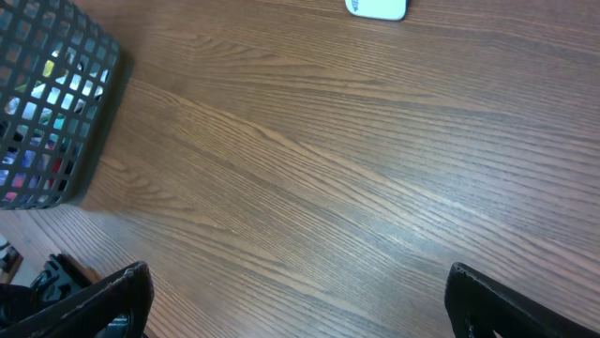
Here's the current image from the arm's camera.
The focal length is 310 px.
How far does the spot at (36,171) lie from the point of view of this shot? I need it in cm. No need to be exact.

53 cm

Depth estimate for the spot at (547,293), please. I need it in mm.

304 mm

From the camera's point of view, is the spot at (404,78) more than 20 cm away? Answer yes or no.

yes

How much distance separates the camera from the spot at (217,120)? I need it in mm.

513 mm

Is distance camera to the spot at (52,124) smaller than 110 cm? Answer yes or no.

yes

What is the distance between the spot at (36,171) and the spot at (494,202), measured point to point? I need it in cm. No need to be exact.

71 cm

